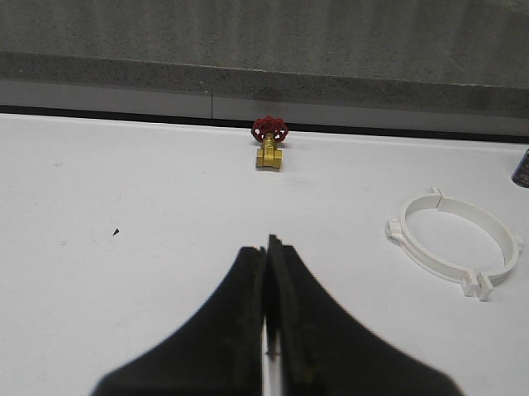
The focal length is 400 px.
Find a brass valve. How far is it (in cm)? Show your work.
Location: (269, 131)
Edges: (267, 166), (271, 116)
Size in the image = √((271 − 267)² + (166 − 116)²) = 50 px
True size ≈ 7.2 cm
Distance = focal length × true size / size in the image = 400 × 7.2 / 50 = 57.6 cm
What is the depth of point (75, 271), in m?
0.396
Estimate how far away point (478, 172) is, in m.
0.578
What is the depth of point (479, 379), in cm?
34.2
